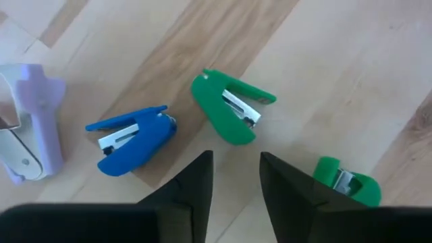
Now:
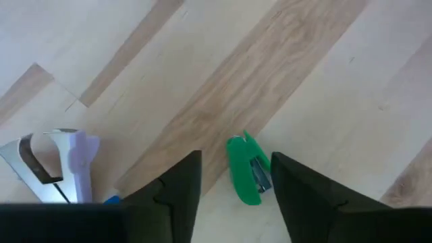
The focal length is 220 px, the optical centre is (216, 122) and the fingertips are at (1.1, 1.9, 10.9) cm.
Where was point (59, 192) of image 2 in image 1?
[16, 138]
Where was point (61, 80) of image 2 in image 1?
[16, 18]
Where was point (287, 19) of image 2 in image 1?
out of view
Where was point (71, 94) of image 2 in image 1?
[28, 33]
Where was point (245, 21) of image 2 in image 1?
out of view
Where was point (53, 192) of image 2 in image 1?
[9, 139]
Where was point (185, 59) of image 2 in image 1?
out of view
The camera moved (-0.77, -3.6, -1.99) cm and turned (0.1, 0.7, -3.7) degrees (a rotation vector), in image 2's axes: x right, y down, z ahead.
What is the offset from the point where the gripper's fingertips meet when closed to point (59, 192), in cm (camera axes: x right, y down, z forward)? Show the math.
In image 1: (16, 138)
Lens distortion: small
Without the rotation = (16, 138) rotated by (-0.1, -0.7, 3.7) degrees = (10, 125)
Shift in y = 125 − 192 = -67 px
Pixels from centre = 125 − 122 = 3 px
Depth = (focal length × move down − pixels from centre × move ahead) / shift = (220 × (-3.6) − 3 × (-1.99)) / (-67) = (-792 − (-5.97)) / (-67) = -786.03 / (-67) = 11.7 cm
Right of the camera = (x − centre x) × depth / focal length = (59 − 216) × 11.7 / 220 = -8.3 cm
Down from the camera = (y − centre y) × depth / focal length = (192 − 122) × 11.7 / 220 = 3.7 cm
Offset = (right, down, depth) − fingertips = (-8.3, 3.7, 11.7) − (1.1, 1.9, 10.9) = (-9.4, 1.8, 0.8) cm
Between the fingers? no
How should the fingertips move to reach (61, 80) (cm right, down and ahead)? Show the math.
In image 1: (16, 18)
Lens distortion: small
Without the rotation = (16, 18) rotated by (-0.1, -0.7, 3.7) degrees = (18, 4)
Shift in y = 4 − 80 = -76 px
Pixels from centre = 4 − 122 = -118 px
Depth = (focal length × move down − pixels from centre × move ahead) / shift = (220 × (-3.6) − (-118) × (-1.99)) / (-76) = (-792 − 234.82) / (-76) = -1026.82 / (-76) = 13.5 cm
Right of the camera = (x − centre x) × depth / focal length = (61 − 216) × 13.5 / 220 = -9.5 cm
Down from the camera = (y − centre y) × depth / focal length = (80 − 122) × 13.5 / 220 = -2.6 cm
Offset = (right, down, depth) − fingertips = (-9.5, -2.6, 13.5) − (1.1, 1.9, 10.9) = (-10.6, -4.5, 2.6) cm
Between the fingers? no
